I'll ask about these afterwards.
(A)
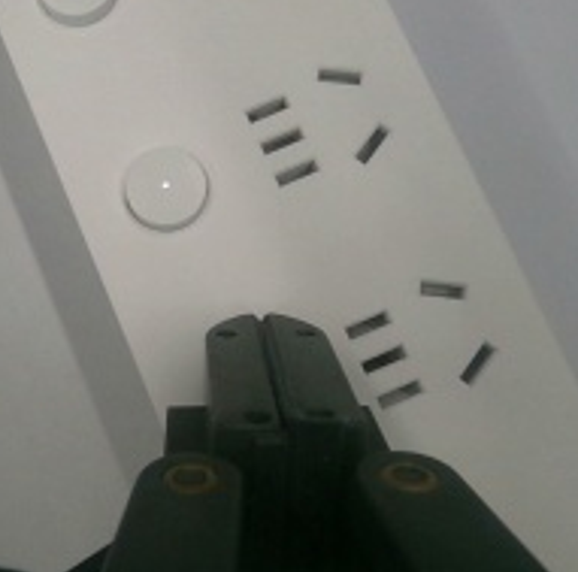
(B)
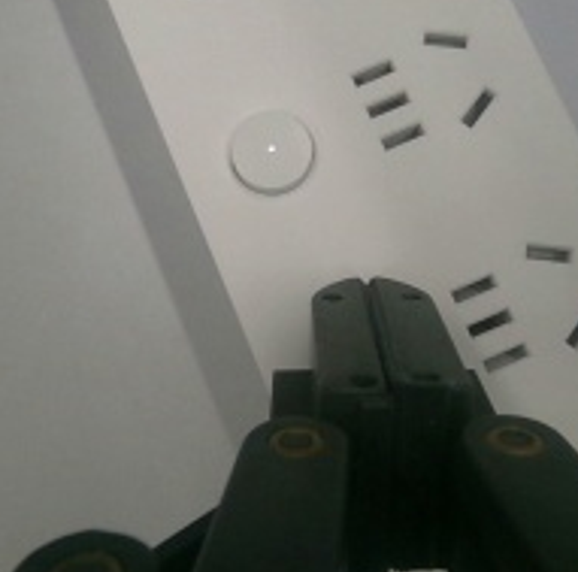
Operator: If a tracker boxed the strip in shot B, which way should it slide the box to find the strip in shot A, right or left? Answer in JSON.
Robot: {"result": "left"}
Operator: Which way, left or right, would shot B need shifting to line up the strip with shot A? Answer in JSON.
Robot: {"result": "left"}
